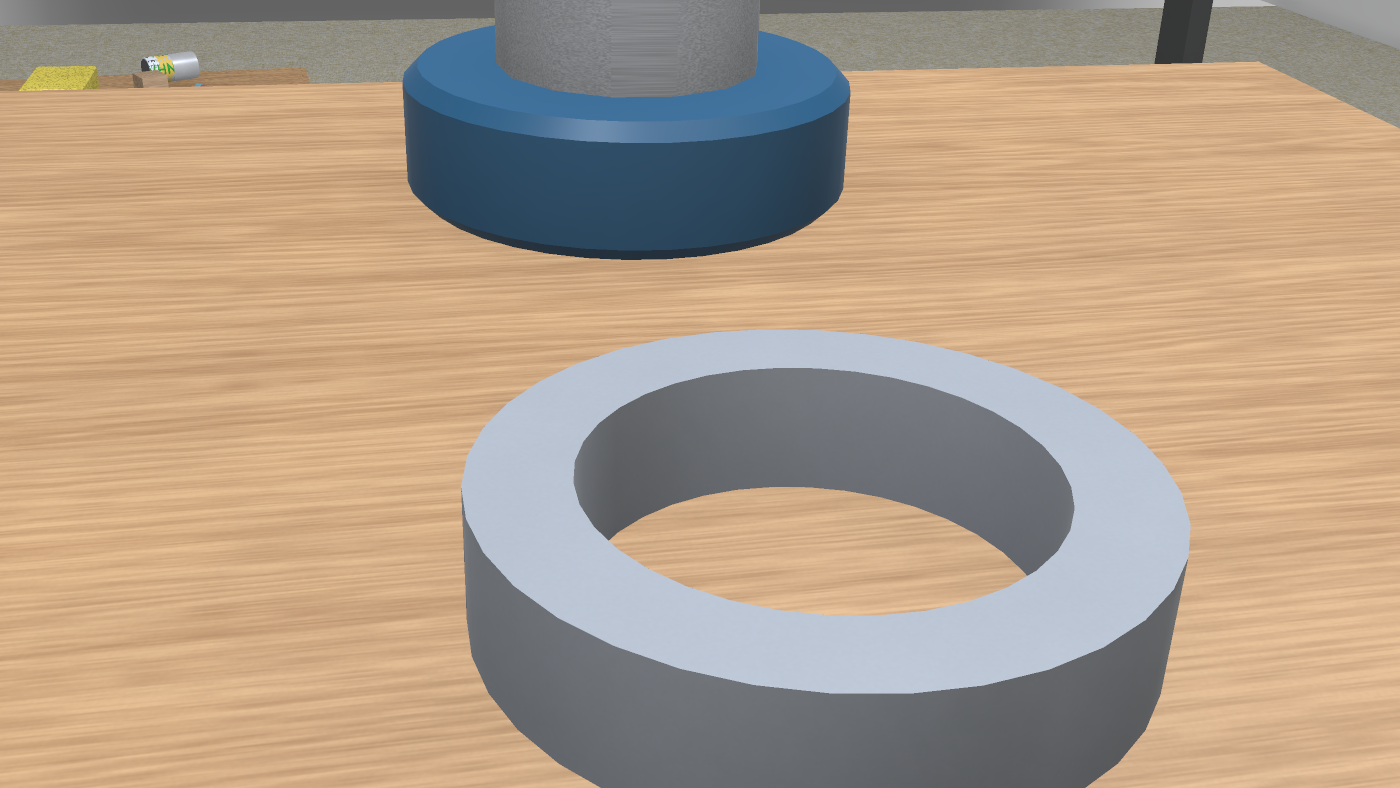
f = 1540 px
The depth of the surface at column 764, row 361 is 271 mm.
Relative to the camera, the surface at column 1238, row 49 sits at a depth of 4484 mm.
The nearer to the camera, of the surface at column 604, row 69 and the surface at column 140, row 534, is the surface at column 140, row 534.
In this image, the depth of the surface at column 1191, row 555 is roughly 263 mm.
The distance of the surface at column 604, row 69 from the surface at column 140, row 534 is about 174 mm.
